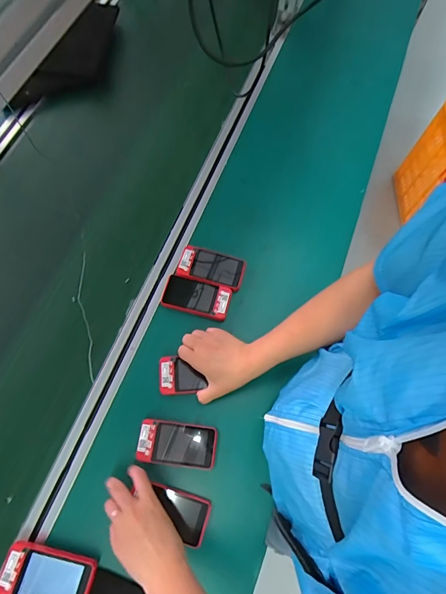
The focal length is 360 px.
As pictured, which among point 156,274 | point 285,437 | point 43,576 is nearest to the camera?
point 285,437

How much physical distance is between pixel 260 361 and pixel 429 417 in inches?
12.97

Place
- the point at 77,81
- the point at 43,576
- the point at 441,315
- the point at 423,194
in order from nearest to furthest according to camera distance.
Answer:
the point at 441,315
the point at 43,576
the point at 77,81
the point at 423,194

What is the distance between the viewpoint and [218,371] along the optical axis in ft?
1.816

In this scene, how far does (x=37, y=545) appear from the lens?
505 mm

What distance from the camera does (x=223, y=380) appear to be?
55.5 cm

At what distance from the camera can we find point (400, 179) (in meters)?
1.708

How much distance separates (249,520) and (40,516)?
1.050 ft

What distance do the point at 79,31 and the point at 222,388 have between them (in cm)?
85.8

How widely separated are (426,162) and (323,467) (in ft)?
5.265

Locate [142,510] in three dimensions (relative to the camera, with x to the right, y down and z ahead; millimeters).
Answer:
(-104, 276, 467)

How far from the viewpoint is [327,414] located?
1.232 ft

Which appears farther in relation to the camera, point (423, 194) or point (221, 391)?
point (423, 194)

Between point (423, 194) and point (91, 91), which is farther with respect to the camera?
point (423, 194)

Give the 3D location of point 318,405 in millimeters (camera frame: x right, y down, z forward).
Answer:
(103, 116, 389)

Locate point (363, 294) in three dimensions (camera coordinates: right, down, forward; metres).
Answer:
(0.169, -0.003, 0.433)

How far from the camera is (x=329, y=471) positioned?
342 mm

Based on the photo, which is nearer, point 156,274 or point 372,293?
point 372,293

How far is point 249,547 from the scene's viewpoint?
547 mm

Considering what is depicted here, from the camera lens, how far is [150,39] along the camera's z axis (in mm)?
905

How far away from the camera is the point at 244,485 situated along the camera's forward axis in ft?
1.874

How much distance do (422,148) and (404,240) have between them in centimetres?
144.8

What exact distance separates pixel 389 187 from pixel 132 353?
1.619 metres
